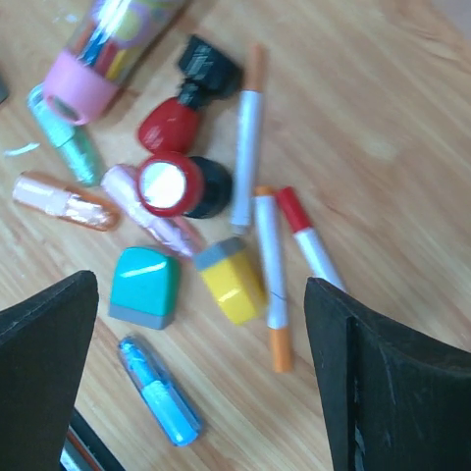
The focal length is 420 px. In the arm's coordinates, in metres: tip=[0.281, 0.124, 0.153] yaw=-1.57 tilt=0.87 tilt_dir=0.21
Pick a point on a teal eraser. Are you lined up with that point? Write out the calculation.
Teal eraser: pixel (142, 287)
Going straight down, the gripper lands at: (256, 253)
Gap right in the picture ≈ -0.075 m
Gap up in the picture ≈ -0.023 m
Picture right, in the arm's axes = (cos(yaw), sin(yaw)) = (cos(-1.57), sin(-1.57)) = (0.001, -1.000)
Picture up, in the arm's axes = (-sin(yaw), cos(yaw)) = (1.000, 0.001)
Move = gap right × picture right + gap up × picture up = -0.075 × (0.001, -1.000) + (-0.023) × (1.000, 0.001) = (-0.023, 0.075) m
Goal = tip + move = (0.281, 0.124) + (-0.023, 0.075) = (0.258, 0.199) m
Distance to move = √((-0.023)² + 0.075²) = 0.078 m
Lined up (within 0.02 m)? 0.078 ≥ 0.02, so no
